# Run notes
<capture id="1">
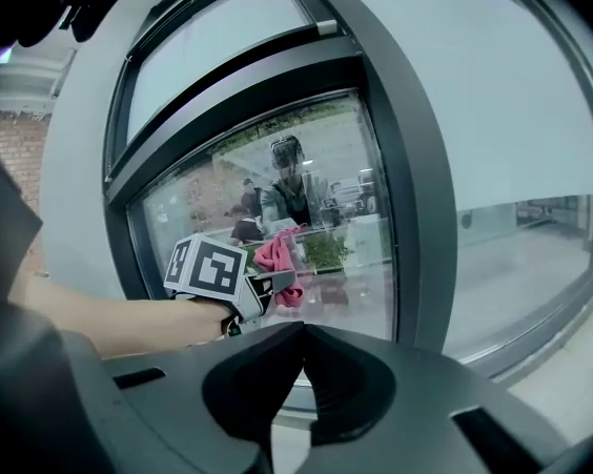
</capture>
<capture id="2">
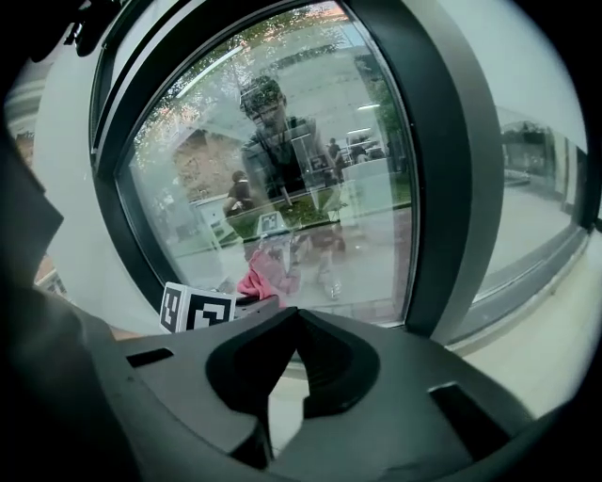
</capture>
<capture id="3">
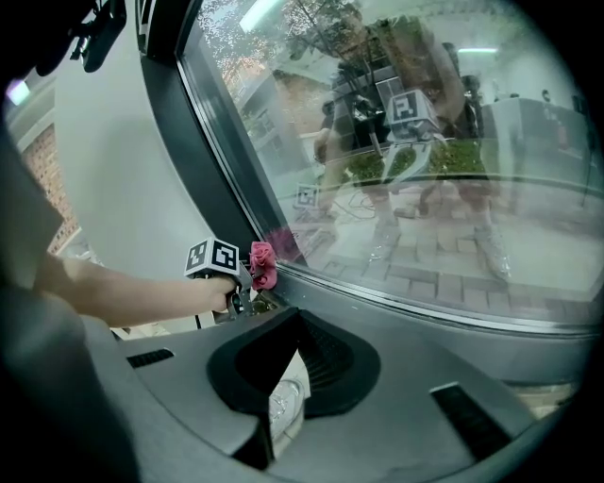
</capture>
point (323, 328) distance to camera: 7.5 centimetres
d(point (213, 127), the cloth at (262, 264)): 37.6 centimetres
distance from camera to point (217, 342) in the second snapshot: 5.2 centimetres
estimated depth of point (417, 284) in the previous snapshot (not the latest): 22.6 centimetres
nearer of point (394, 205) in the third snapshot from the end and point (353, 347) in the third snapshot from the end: Point (353, 347) in the third snapshot from the end
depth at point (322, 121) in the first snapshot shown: 28.5 centimetres
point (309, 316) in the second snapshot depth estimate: 8.9 centimetres
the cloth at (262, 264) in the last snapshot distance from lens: 36.0 centimetres
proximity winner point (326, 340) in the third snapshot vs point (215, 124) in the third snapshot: Point (326, 340) in the third snapshot
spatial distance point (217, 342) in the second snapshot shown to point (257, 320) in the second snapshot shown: 2.8 centimetres
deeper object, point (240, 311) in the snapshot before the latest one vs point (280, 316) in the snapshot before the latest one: Point (240, 311) in the snapshot before the latest one
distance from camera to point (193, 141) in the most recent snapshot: 25.0 centimetres
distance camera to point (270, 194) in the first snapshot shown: 35.9 centimetres
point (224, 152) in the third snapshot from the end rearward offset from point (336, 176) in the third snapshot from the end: 6.0 centimetres
